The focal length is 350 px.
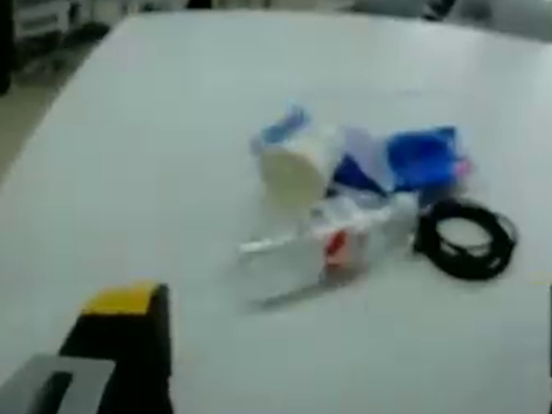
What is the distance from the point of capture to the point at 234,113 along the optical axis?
50.2cm

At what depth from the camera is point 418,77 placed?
0.65 meters

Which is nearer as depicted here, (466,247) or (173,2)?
(466,247)

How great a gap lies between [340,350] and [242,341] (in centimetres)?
7.4

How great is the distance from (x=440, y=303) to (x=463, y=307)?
22 mm

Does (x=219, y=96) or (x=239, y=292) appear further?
(x=219, y=96)

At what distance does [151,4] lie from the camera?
6.991 feet

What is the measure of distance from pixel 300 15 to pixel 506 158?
78.6cm

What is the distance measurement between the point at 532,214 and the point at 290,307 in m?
0.32

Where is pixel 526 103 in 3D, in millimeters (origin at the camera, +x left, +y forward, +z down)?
(-545, 606, -214)

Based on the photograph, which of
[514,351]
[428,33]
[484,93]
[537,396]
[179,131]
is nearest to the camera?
[537,396]

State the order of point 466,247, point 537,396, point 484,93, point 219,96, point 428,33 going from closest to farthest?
point 537,396 → point 466,247 → point 219,96 → point 484,93 → point 428,33

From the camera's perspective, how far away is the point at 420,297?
11.20 inches

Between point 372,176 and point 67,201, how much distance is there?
13.55 inches

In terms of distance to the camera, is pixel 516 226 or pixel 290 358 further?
pixel 516 226

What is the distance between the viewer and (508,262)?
0.964 feet

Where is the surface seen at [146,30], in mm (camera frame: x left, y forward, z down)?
(364, 802, -436)

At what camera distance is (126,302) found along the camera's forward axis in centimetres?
9.4

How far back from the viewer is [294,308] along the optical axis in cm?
28.1

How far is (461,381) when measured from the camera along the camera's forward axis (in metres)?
0.22

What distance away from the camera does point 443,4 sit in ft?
6.83

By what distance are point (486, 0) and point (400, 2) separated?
623mm

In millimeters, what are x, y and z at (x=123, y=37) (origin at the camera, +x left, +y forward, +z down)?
(412, 766, -401)
